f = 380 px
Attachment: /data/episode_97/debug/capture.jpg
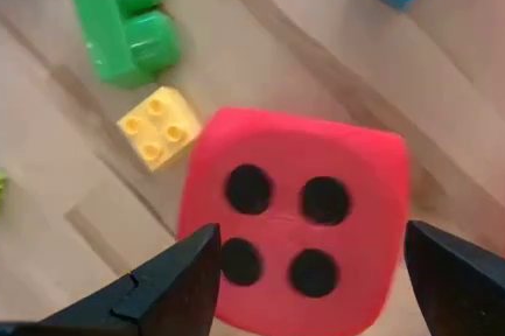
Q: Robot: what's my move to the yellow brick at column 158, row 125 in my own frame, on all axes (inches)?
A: left 3.0, up 0.5 and forward 3.8
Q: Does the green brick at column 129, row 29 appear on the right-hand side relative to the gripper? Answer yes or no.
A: no
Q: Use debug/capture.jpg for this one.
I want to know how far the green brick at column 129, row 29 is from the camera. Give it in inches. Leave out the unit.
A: 7.3
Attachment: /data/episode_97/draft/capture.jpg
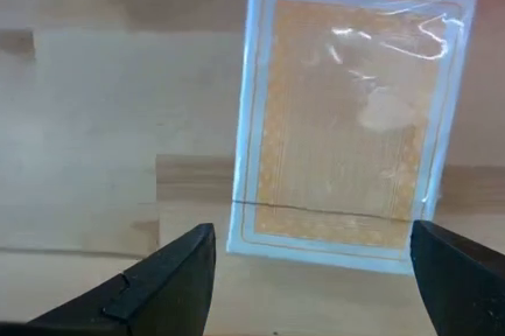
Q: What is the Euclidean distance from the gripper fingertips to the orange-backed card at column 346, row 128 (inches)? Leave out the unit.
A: 1.5
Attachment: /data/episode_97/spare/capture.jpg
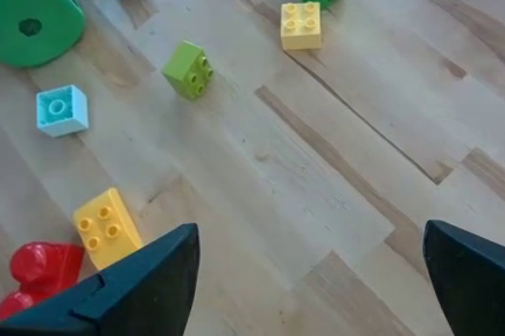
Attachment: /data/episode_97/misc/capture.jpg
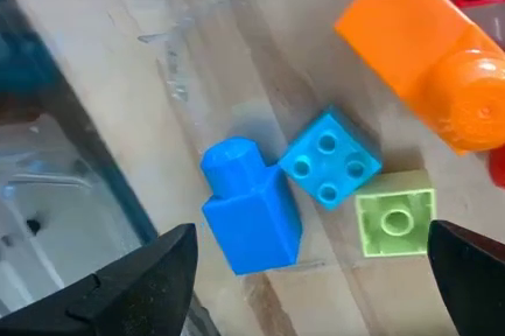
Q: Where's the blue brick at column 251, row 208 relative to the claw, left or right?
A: left
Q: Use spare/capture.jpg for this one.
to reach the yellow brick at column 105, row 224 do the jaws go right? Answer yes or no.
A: no
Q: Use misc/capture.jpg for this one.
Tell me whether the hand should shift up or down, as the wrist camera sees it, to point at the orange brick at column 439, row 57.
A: up
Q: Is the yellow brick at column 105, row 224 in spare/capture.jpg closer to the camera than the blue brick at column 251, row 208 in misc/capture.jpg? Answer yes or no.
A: no
